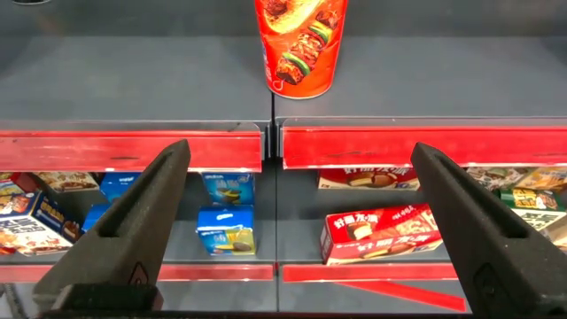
[INFO] the blue box at (x=225, y=222) breadth: 8.8 centimeters.
[INFO] the red can at (x=302, y=23) or the red box at (x=373, y=234) in front: The red can.
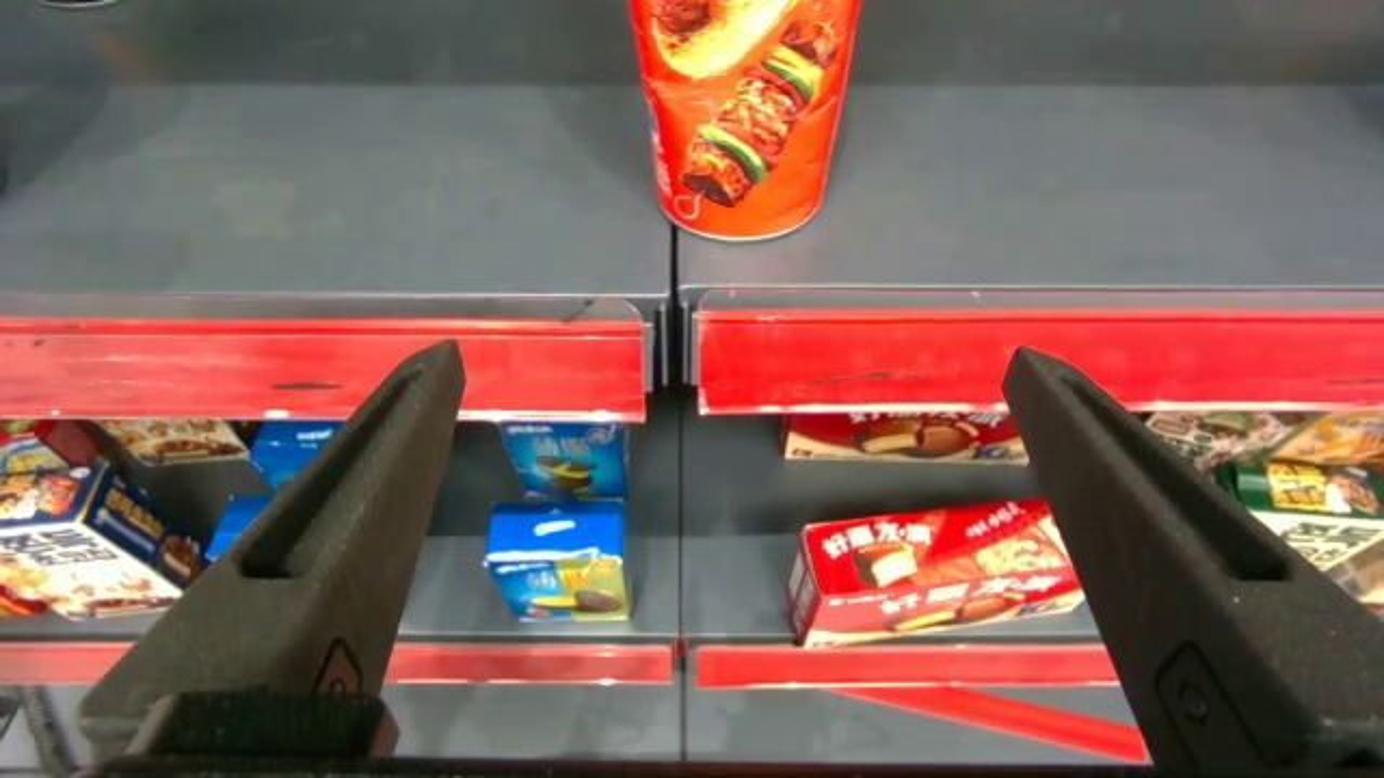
[INFO] the red can at (x=742, y=57) or the blue box at (x=554, y=547) in front: The red can.
